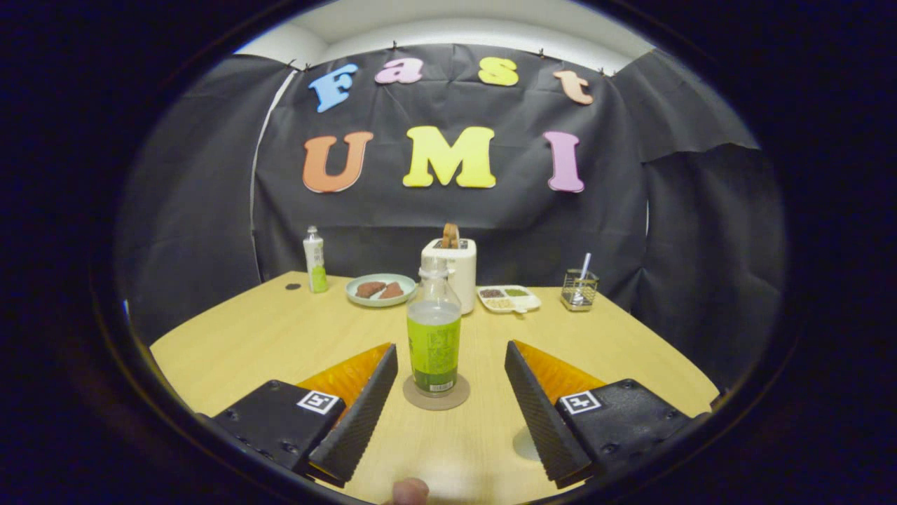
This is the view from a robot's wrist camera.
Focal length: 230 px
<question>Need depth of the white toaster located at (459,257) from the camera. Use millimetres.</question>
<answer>489 millimetres from the camera.</answer>
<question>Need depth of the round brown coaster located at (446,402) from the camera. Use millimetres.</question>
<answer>239 millimetres from the camera.</answer>
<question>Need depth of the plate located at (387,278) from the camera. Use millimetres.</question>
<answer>713 millimetres from the camera.</answer>
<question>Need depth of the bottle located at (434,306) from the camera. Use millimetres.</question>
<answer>224 millimetres from the camera.</answer>
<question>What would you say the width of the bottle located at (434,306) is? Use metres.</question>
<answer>Roughly 0.055 metres.</answer>
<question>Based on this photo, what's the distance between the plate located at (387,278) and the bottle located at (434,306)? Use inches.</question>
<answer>About 20.8 inches.</answer>
